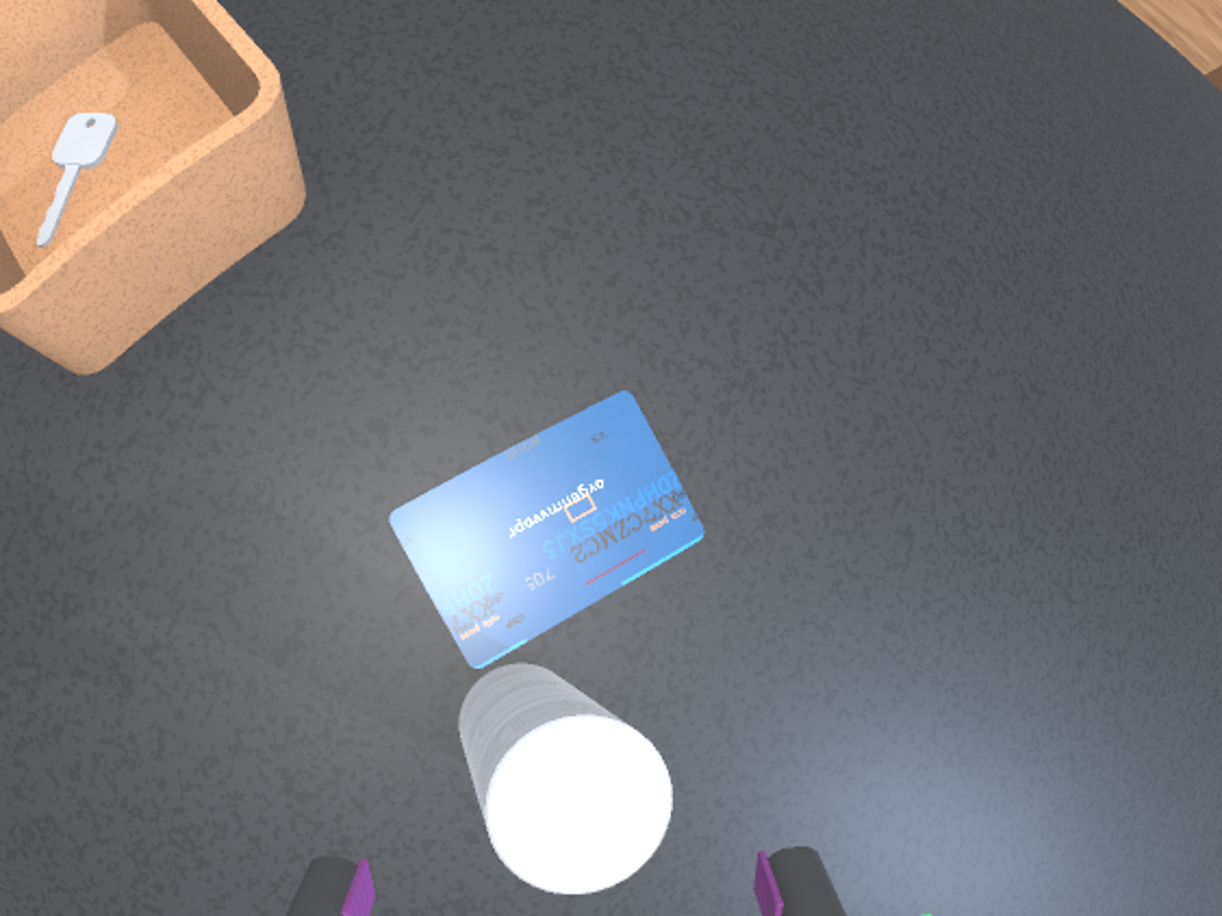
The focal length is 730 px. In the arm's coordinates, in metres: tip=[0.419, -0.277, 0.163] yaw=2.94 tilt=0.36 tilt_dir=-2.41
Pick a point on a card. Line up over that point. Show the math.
Card: at (548, 528)
Where the gripper would land: (514, 784)
Offset right in the image ~ 0.013 m
Offset up in the image ~ 0.079 m
Image right, in the arm's axes = (cos(yaw), sin(yaw)) = (cos(2.94), sin(2.94)) = (-0.980, 0.200)
Image up, in the arm's axes = (-sin(yaw), cos(yaw)) = (-0.200, -0.980)
Move = offset right * image right + offset up * image up = 0.013 * (-0.980, 0.200) + 0.079 * (-0.200, -0.980) = (-0.029, -0.075) m
New position = tip + move = (0.419, -0.277) + (-0.029, -0.075) = (0.390, -0.352) m
Distance to move = sqrt((-0.029)**2 + (-0.075)**2) = 0.080 m
Already lined up (within 0.02 m)? 0.080 >= 0.02, so no
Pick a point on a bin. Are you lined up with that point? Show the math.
Bin: at (16, 120)
Where the gripper would land: (514, 784)
Offset right in the image ~ -0.186 m
Offset up in the image ~ 0.239 m
Image right, in the arm's axes = (cos(yaw), sin(yaw)) = (cos(2.94), sin(2.94)) = (-0.980, 0.200)
Image up, in the arm's axes = (-sin(yaw), cos(yaw)) = (-0.200, -0.980)
Move = offset right * image right + offset up * image up = -0.186 * (-0.980, 0.200) + 0.239 * (-0.200, -0.980) = (0.134, -0.271) m
New position = tip + move = (0.419, -0.277) + (0.134, -0.271) = (0.553, -0.548) m
Distance to move = sqrt(0.134**2 + (-0.271)**2) = 0.302 m
Lined up (within 0.02 m)? 0.302 >= 0.02, so no
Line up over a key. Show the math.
Key: at (77, 157)
Where the gripper would land: (514, 784)
Offset right in the image ~ -0.151 m
Offset up in the image ~ 0.213 m
Image right, in the arm's axes = (cos(yaw), sin(yaw)) = (cos(2.94), sin(2.94)) = (-0.980, 0.200)
Image up, in the arm's axes = (-sin(yaw), cos(yaw)) = (-0.200, -0.980)
Move = offset right * image right + offset up * image up = -0.151 * (-0.980, 0.200) + 0.213 * (-0.200, -0.980) = (0.105, -0.239) m
New position = tip + move = (0.419, -0.277) + (0.105, -0.239) = (0.524, -0.516) m
Distance to move = sqrt(0.105**2 + (-0.239)**2) = 0.261 m
Already lined up (within 0.02 m)? 0.261 >= 0.02, so no
